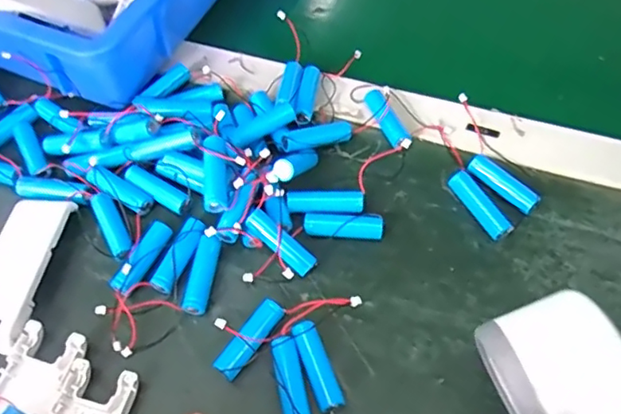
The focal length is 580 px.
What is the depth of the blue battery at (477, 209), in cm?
37.7
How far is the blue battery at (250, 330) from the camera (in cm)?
33.7
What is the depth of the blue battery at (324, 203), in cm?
38.1
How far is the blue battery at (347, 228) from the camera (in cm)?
37.3
